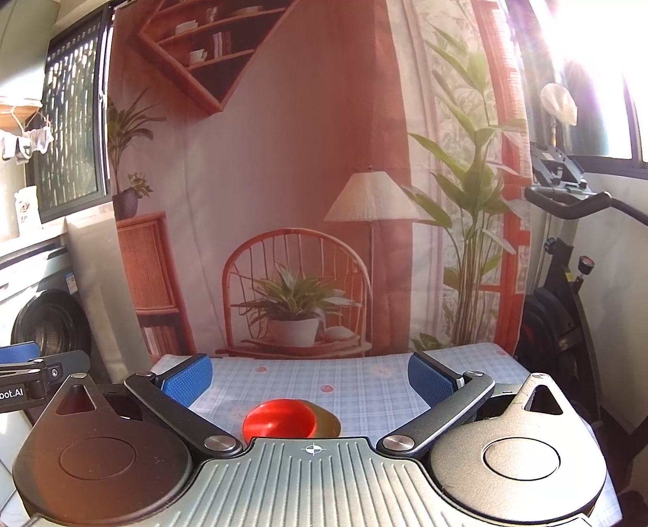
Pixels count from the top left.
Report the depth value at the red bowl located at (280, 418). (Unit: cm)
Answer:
Roughly 49.2 centimeters.
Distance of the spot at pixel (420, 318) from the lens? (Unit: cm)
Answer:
That's 82.9 centimeters.
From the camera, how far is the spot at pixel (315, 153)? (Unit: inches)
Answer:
It's 27.3 inches away.
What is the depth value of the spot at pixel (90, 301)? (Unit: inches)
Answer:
Looks like 51.7 inches.
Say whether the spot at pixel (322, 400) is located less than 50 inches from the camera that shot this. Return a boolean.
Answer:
true
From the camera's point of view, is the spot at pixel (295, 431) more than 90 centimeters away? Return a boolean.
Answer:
false
